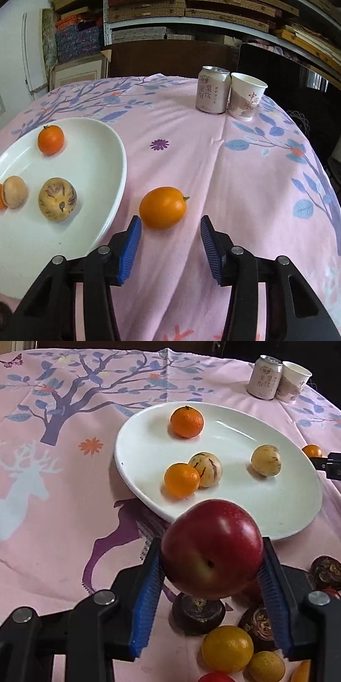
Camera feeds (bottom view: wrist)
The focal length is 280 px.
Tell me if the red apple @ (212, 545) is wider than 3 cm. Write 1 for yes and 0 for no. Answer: 1
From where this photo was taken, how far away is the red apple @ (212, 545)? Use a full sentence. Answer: From the viewpoint of this photo, the red apple @ (212, 545) is 97 mm away.
